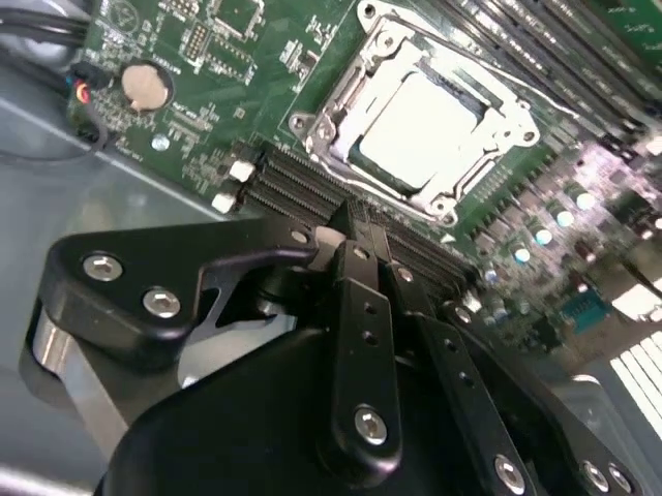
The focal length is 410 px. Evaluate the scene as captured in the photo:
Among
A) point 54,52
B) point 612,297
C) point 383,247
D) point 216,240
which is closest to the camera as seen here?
point 216,240

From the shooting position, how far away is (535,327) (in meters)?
0.26

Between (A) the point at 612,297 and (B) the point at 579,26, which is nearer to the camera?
(B) the point at 579,26

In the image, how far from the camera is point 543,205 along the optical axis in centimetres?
21.2

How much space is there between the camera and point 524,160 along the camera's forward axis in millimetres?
200

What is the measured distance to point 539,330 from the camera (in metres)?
0.26

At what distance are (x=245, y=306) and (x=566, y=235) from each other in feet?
0.63

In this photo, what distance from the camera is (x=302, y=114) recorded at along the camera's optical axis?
190 millimetres

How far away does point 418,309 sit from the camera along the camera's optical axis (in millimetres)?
108

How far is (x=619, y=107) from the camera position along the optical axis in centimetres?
18.1

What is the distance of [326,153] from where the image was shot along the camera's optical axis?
19.9cm

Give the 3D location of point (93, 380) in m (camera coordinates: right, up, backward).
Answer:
(-0.037, -0.021, -0.065)

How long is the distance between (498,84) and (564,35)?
3.0 centimetres

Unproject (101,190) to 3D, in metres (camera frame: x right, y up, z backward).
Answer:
(-0.102, 0.025, -0.184)

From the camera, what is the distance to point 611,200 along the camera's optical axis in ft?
0.69

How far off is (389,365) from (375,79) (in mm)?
136

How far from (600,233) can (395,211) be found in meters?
0.11

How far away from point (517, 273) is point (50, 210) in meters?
0.24

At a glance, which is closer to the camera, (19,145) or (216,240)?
(216,240)

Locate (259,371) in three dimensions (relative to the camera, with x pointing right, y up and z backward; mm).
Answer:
(-12, -22, -71)

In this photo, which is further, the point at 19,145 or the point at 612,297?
the point at 612,297

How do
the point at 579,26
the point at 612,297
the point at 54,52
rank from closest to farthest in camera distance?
the point at 579,26 → the point at 54,52 → the point at 612,297
